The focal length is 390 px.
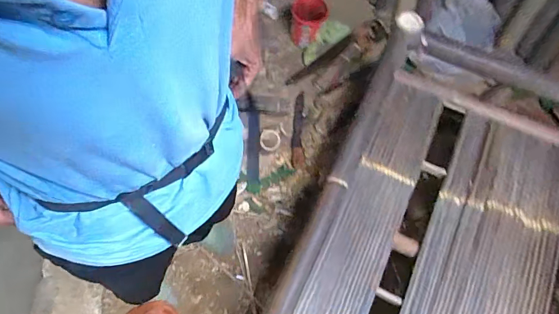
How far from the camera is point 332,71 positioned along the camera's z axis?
1.609 metres

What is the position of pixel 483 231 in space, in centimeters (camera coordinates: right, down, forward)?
(55.9, 20.8, 109.0)

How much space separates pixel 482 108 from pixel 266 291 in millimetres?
899

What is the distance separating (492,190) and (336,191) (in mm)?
442

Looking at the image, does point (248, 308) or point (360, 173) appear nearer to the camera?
point (360, 173)

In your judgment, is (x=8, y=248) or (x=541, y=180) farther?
(x=8, y=248)

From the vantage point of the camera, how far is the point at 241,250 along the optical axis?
1352 mm

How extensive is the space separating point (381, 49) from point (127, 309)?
4.432 ft

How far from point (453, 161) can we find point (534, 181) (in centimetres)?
21.9

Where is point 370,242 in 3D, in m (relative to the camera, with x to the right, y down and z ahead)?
(0.247, 0.237, 1.065)

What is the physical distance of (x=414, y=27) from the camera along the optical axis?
115.3cm

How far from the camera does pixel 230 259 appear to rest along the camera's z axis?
1.335 meters

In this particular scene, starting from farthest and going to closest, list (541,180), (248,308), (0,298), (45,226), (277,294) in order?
(0,298) → (248,308) → (541,180) → (277,294) → (45,226)

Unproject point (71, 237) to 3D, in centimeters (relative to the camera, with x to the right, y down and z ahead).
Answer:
(-25.9, 10.1, 46.8)

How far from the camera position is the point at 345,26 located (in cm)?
168.3

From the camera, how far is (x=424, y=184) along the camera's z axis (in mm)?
1120

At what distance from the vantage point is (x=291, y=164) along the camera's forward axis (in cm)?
147.1

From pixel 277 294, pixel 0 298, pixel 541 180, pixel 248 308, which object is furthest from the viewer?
pixel 0 298

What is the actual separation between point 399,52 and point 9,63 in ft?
3.801

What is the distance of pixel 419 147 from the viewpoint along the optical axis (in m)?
1.190

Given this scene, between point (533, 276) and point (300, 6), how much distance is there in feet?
4.133

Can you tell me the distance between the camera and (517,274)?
3.409 ft
